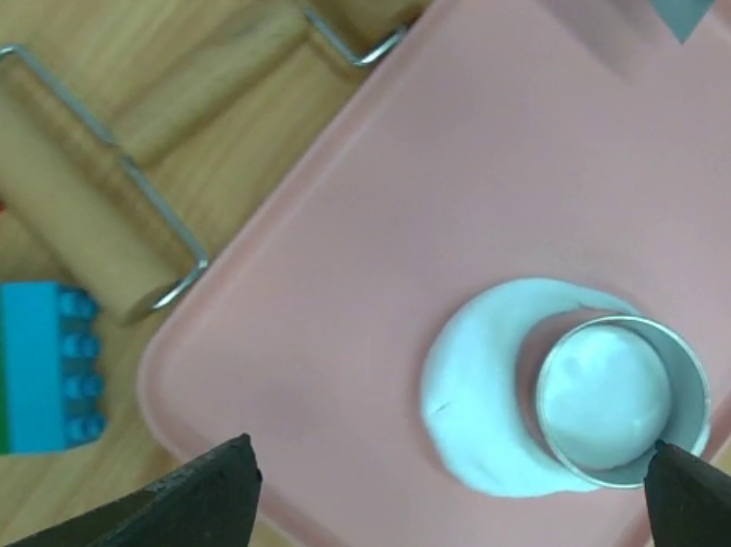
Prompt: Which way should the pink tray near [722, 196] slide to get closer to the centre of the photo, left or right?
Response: left

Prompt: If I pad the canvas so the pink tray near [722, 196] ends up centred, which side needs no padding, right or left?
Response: left

